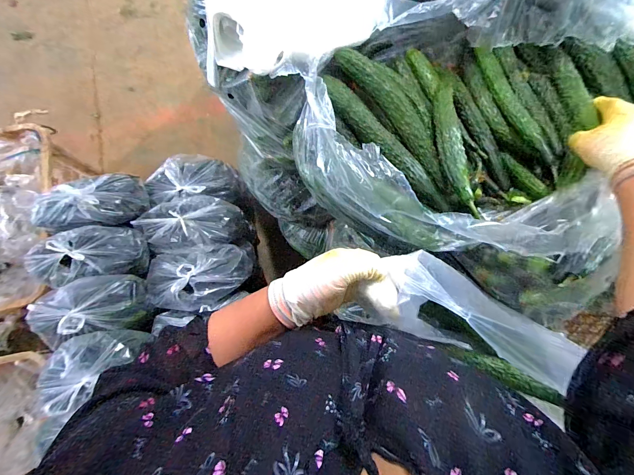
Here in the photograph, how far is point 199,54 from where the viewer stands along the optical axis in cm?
58.2

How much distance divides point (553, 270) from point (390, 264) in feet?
1.074

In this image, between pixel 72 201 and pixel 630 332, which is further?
pixel 72 201

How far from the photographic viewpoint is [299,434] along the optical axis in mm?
205

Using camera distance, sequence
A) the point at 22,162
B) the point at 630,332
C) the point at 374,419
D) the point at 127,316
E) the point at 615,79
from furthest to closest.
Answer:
1. the point at 22,162
2. the point at 127,316
3. the point at 615,79
4. the point at 630,332
5. the point at 374,419

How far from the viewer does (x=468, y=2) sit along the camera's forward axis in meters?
0.408

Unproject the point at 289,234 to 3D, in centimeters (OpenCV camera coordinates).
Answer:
(-8.8, -1.1, 91.5)

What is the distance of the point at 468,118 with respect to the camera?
1.723 ft

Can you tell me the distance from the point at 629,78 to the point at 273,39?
0.543 metres

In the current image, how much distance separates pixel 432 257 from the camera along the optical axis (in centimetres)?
35.5

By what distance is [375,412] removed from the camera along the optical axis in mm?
222

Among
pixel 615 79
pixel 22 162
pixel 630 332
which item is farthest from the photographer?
pixel 22 162

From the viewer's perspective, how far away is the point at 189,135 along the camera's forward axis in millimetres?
1507

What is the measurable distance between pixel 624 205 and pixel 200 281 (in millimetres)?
944

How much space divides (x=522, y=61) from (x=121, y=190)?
1154 millimetres

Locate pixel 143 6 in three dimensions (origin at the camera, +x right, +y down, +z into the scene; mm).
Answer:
(-1036, -1387, 1706)

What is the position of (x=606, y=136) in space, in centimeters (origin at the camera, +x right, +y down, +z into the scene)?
(33.8, -11.9, 34.3)

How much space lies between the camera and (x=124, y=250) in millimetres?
921

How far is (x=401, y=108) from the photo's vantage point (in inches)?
18.33

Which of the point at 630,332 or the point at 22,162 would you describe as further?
the point at 22,162

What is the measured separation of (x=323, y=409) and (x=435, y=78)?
57.5 centimetres

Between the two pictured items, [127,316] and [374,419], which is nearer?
[374,419]

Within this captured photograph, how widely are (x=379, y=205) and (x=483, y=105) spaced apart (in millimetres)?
321
